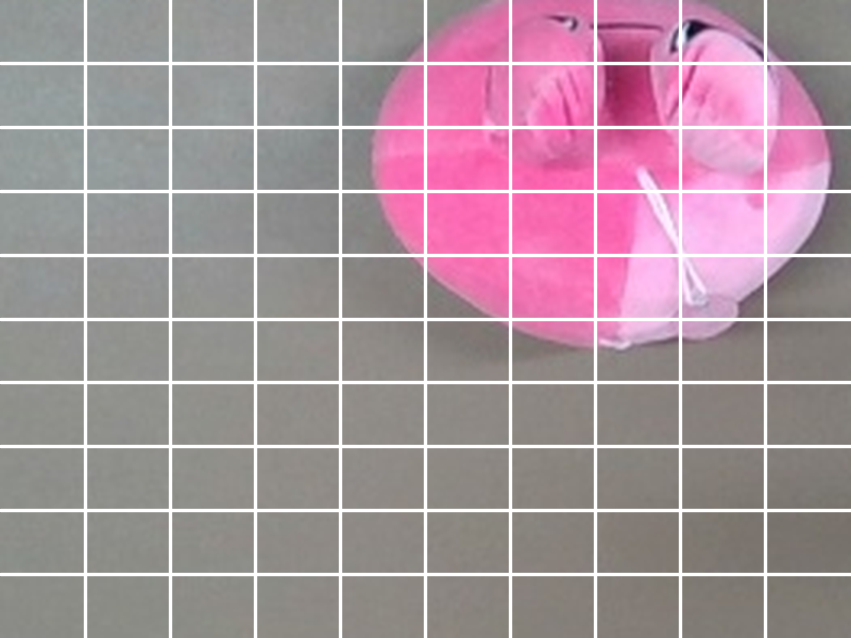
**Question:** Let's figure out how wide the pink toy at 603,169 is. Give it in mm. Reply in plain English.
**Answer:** It measures about 168 mm.

